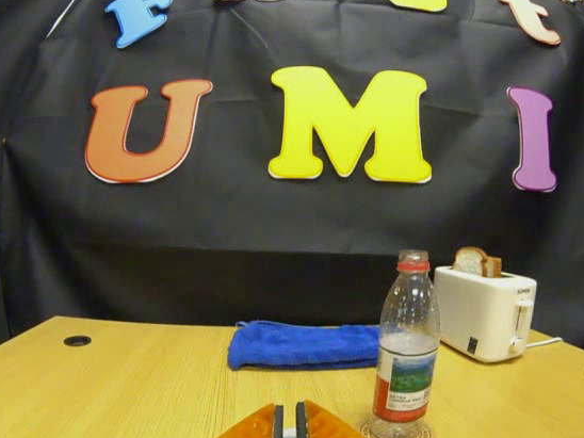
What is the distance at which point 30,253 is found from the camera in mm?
651

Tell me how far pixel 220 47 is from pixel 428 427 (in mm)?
928

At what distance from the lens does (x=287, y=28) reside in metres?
0.72

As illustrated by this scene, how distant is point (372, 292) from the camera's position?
66.1 cm

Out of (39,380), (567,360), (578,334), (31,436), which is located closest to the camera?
(31,436)

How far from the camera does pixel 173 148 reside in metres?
0.69

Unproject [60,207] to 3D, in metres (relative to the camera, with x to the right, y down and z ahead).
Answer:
(-0.529, -0.052, 0.654)

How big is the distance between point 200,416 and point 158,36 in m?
0.95

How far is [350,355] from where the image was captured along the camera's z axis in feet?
1.56

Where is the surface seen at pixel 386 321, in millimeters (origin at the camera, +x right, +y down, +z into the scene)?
(81, 97, 270)

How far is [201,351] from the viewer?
512 millimetres

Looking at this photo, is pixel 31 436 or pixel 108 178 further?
pixel 108 178

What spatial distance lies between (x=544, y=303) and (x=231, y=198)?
79.6cm

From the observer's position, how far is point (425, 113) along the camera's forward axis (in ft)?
2.26

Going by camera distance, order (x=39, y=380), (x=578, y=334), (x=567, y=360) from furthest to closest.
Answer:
(x=578, y=334), (x=567, y=360), (x=39, y=380)

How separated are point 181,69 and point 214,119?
0.658 feet

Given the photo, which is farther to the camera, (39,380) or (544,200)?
(544,200)

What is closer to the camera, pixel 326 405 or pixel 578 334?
pixel 326 405

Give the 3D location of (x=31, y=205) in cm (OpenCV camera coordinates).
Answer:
(-63.1, -6.8, 65.6)

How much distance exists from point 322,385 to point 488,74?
88.1cm

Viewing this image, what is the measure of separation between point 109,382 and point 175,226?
37.3 centimetres

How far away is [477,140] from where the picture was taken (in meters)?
0.68

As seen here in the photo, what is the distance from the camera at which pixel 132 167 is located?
0.68 m
